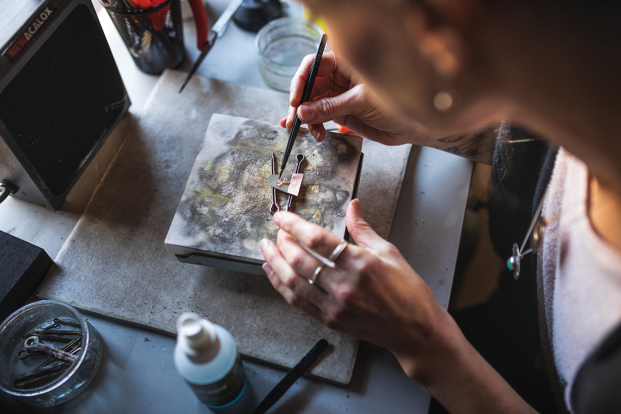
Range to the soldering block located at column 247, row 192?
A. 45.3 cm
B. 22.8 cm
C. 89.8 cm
A
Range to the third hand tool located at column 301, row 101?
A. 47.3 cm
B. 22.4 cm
A
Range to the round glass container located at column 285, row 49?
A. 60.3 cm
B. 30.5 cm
A
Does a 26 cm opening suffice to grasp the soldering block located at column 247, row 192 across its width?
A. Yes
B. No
A
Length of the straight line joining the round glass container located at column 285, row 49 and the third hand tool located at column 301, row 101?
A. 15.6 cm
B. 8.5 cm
A
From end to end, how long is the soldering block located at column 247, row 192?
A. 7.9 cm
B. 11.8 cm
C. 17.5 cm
C
